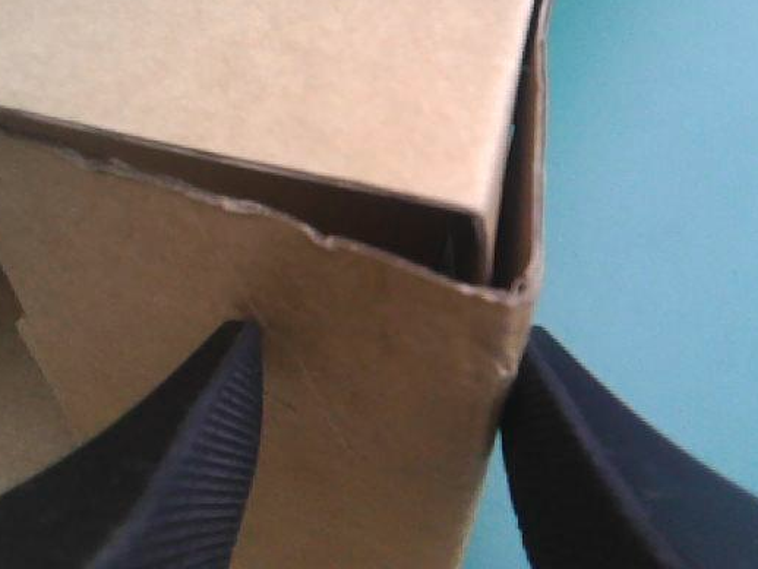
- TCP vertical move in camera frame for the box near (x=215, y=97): up
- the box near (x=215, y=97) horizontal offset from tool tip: left by 2.6 cm
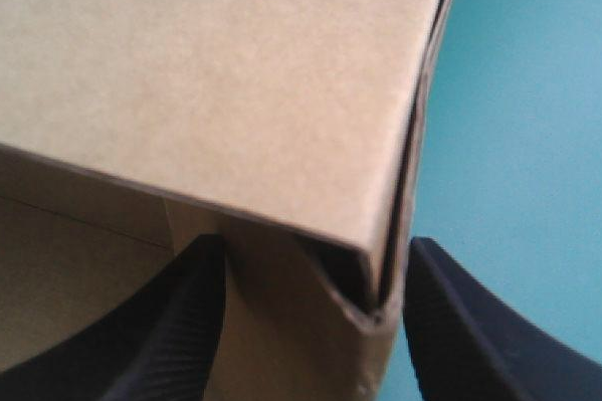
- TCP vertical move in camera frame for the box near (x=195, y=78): up
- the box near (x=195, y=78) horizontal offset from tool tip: left by 2.4 cm
